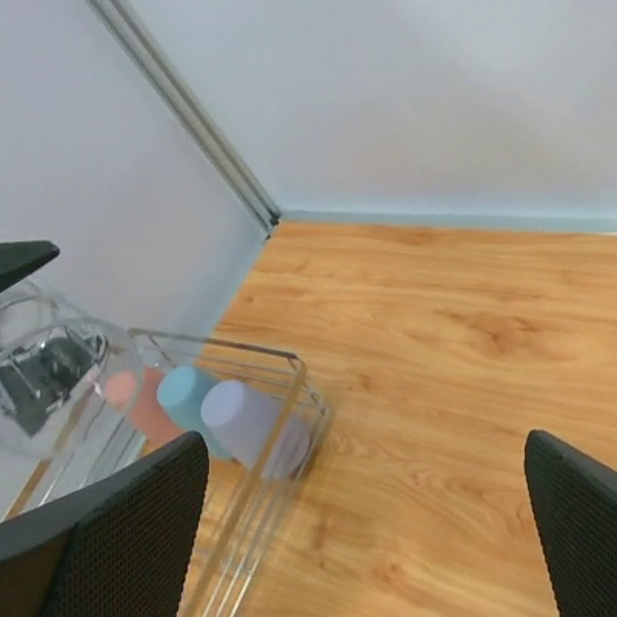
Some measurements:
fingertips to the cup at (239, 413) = 444 millimeters
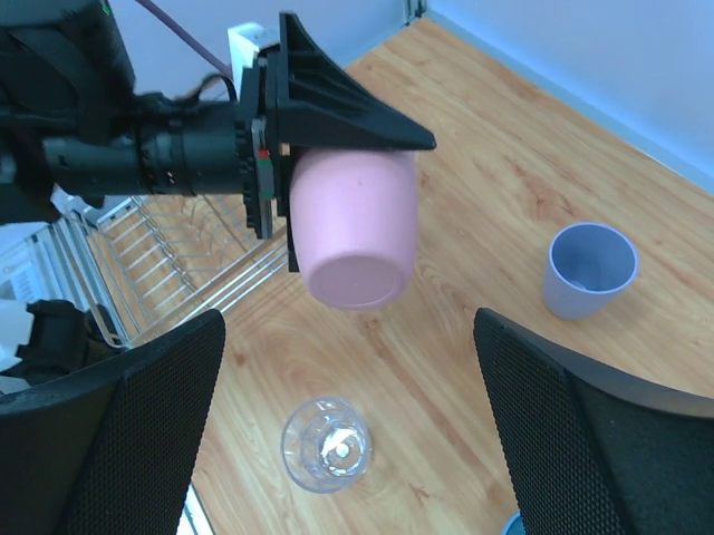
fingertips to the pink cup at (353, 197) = 78 millimeters
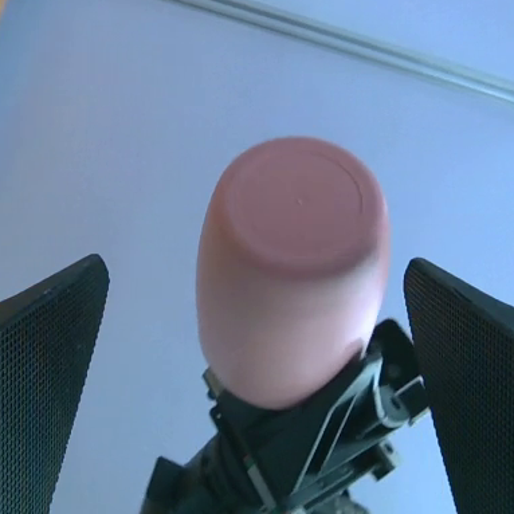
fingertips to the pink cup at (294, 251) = 13 millimeters
